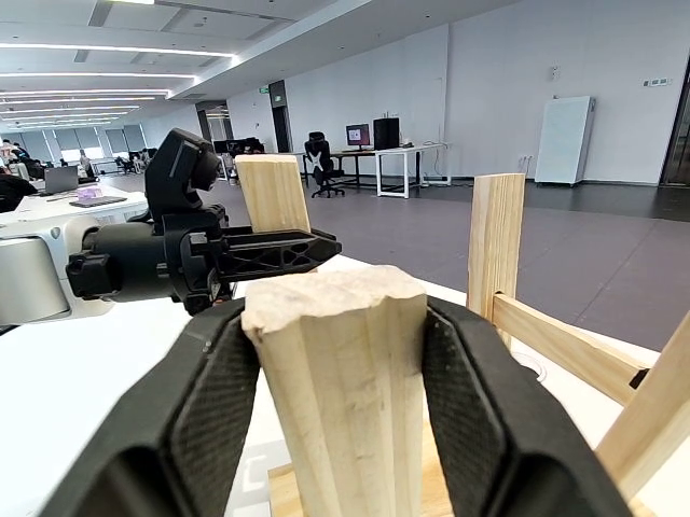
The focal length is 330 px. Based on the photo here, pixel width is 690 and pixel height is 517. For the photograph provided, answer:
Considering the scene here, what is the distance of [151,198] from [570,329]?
257 mm

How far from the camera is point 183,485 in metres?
0.058

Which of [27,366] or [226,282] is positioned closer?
[226,282]

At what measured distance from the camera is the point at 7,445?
1.046 feet

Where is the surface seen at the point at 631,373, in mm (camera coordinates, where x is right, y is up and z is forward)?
(140, -46, 158)

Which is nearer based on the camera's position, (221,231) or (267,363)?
(267,363)

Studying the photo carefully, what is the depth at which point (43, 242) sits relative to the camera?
0.626 ft

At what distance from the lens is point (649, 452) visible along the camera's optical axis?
140mm

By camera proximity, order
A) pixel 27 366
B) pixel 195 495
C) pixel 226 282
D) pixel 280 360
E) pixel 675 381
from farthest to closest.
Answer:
1. pixel 27 366
2. pixel 226 282
3. pixel 675 381
4. pixel 280 360
5. pixel 195 495

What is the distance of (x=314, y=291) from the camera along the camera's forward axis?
0.091 meters

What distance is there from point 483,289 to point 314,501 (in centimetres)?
18.9

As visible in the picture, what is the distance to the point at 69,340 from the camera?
50.2 centimetres

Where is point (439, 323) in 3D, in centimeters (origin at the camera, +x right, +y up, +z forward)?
(2.4, -1.1, 8.1)

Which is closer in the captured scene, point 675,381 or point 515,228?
point 675,381

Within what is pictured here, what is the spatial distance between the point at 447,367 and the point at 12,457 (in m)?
0.441

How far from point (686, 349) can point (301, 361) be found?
0.143 meters

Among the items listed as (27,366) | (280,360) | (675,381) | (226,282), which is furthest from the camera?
(27,366)

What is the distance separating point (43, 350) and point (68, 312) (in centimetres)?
39.1

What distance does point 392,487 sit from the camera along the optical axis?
0.116 meters

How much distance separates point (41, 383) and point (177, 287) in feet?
1.267

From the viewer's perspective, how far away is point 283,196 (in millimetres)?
217

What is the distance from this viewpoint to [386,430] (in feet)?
0.332

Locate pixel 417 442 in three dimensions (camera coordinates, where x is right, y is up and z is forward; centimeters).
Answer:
(2.5, -5.6, 11.2)
